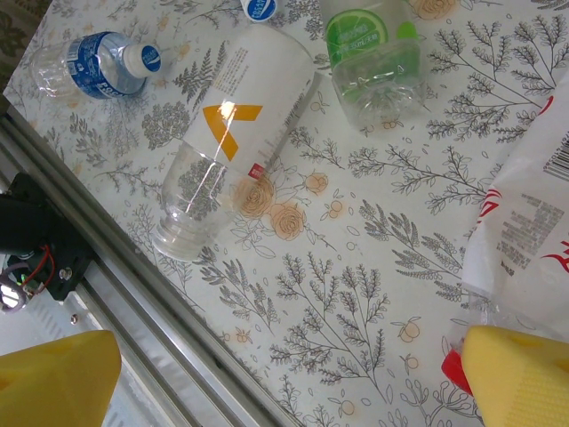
Sweeping your eyes across from the left edge, would the blue-labelled bottle seen at x=93, y=67 be seen after or before the midpoint?
before

To slide the blue-labelled bottle seen at x=93, y=67 toward the crumpled bottle seen at x=380, y=76, which way do I push it, left or right, from the camera's view?
right

Suppose a detector swapped the horizontal pixel positions of the white-labelled bottle seen at x=236, y=116 and the green-labelled bottle seen at x=369, y=40, with x growing rightward. Would the x-value it gives the white-labelled bottle seen at x=236, y=116 be too large or too small?
too large

A lid slides in horizontally and hides the white-labelled bottle seen at x=236, y=116 only after hiding the green-labelled bottle seen at x=369, y=40. From which side of the image does it enter: right or left?
right

Want the crumpled bottle seen at x=380, y=76 closer to the image centre? Push it from which side, left or right?
right

If the image is covered over from the top downward, is the green-labelled bottle seen at x=369, y=40 hidden before the white-labelled bottle seen at x=236, y=116?
yes

